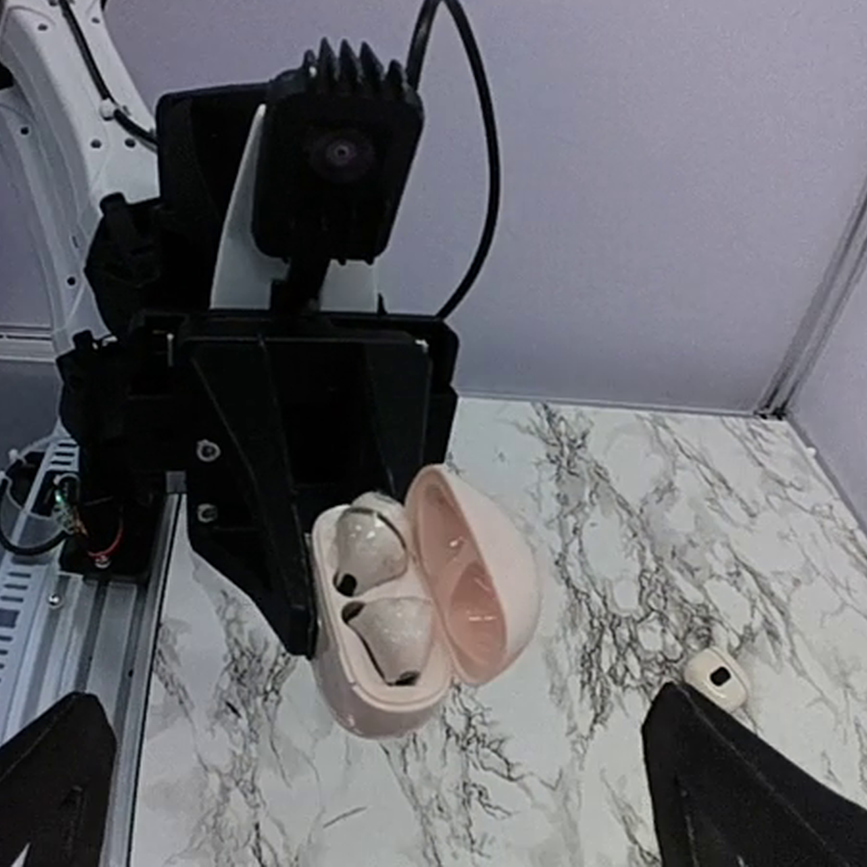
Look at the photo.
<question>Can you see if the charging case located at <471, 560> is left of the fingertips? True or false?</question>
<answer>false</answer>
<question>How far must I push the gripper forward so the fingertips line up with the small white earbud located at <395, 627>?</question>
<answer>about 23 mm</answer>
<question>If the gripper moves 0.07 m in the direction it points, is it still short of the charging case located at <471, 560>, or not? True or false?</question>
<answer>false</answer>
